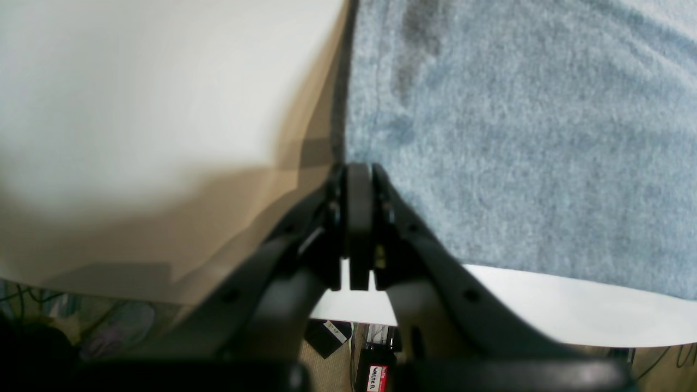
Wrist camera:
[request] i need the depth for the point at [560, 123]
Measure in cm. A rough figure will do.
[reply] 18 centimeters, roughly.
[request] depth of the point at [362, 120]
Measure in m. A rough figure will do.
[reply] I'd estimate 0.15 meters.
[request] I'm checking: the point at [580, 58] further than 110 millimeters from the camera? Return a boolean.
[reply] true
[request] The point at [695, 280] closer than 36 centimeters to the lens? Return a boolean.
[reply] true
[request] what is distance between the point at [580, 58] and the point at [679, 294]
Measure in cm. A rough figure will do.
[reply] Close to 19 centimeters.
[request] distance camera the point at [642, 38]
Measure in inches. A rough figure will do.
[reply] I'd estimate 8 inches.
